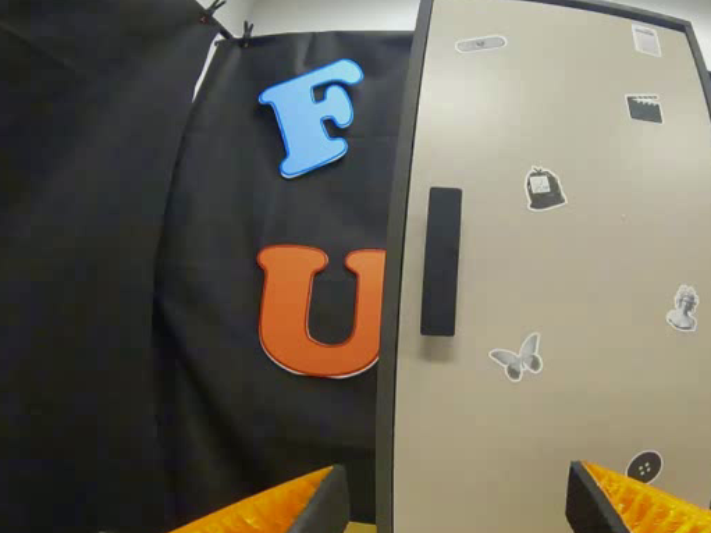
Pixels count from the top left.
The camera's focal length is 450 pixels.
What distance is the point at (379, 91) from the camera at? Close to 103.8 cm.
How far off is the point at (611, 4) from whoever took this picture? The point at (611, 4) sits about 44.7 cm away.
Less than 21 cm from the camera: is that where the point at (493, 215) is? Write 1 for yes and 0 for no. 0
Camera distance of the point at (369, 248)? It's roughly 91.9 cm from the lens.
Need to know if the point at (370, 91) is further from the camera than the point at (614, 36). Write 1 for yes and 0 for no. 1
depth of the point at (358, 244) 93.0 cm from the camera.
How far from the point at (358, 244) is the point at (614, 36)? Roughly 65.5 cm.
